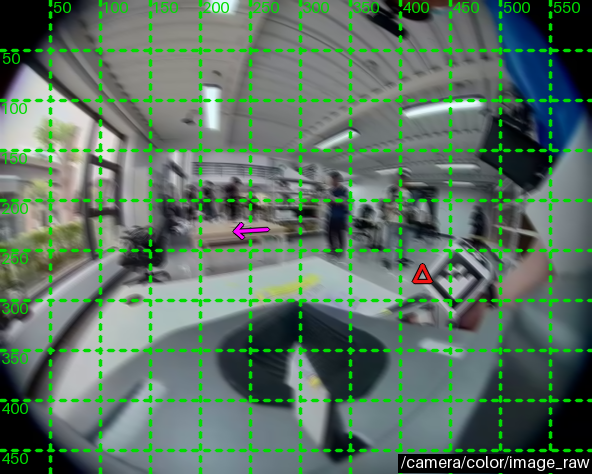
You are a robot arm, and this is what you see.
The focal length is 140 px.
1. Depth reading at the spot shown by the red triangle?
6.6 feet.
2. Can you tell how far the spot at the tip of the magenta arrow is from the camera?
4.4 feet.
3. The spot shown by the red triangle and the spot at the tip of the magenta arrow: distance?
10.3 feet.
